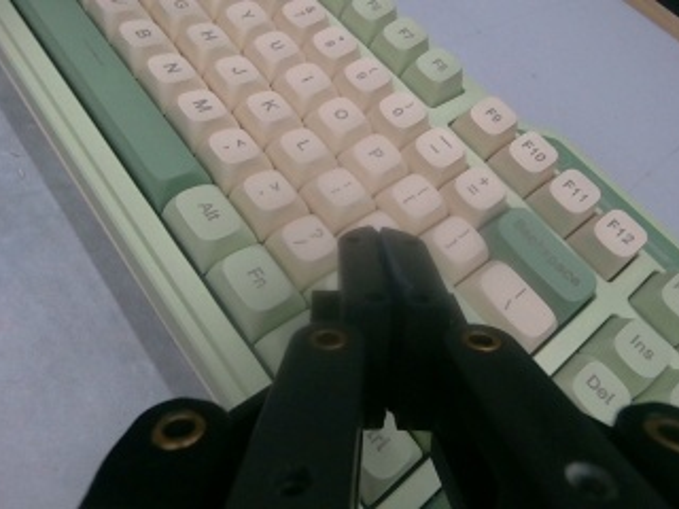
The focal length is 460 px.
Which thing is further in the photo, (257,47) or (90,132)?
(257,47)

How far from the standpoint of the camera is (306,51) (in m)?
0.169

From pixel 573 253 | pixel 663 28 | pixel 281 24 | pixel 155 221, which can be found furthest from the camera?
pixel 663 28

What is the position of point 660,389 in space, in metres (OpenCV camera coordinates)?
(0.089, 0.037, 0.126)

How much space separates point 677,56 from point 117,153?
353 millimetres

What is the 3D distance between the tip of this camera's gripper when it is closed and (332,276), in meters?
0.017

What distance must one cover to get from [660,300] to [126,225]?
15.8 cm

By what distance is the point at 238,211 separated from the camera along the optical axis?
0.133 meters

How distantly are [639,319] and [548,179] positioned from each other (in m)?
0.053

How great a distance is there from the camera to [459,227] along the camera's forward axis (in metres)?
0.139

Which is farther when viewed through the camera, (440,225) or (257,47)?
(257,47)

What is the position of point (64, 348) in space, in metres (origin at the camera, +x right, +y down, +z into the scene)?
(-0.075, 0.026, 0.126)

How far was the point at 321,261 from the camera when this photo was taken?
0.408ft

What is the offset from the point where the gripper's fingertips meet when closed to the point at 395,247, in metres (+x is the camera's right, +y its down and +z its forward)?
(0.003, -0.008, -0.019)

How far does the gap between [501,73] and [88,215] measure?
21.3cm

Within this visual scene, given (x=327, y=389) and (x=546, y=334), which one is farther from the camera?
(x=546, y=334)

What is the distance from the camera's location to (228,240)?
0.402 ft

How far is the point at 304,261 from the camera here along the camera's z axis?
123 millimetres

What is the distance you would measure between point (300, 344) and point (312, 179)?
7.9 cm

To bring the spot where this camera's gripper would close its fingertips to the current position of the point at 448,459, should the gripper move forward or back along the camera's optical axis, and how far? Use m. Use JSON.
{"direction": "back", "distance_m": 0.040}

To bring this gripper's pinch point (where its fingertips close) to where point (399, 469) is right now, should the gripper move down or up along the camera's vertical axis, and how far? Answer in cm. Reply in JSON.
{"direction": "down", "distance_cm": 4.1}

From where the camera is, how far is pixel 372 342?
0.258ft

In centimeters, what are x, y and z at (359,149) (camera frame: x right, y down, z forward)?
(0.6, -3.4, 14.8)

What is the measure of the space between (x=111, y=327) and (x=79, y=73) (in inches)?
3.12

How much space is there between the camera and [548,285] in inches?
5.26

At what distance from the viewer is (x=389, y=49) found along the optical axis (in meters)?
0.174

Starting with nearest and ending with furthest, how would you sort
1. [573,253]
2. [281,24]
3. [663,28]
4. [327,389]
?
[327,389]
[573,253]
[281,24]
[663,28]
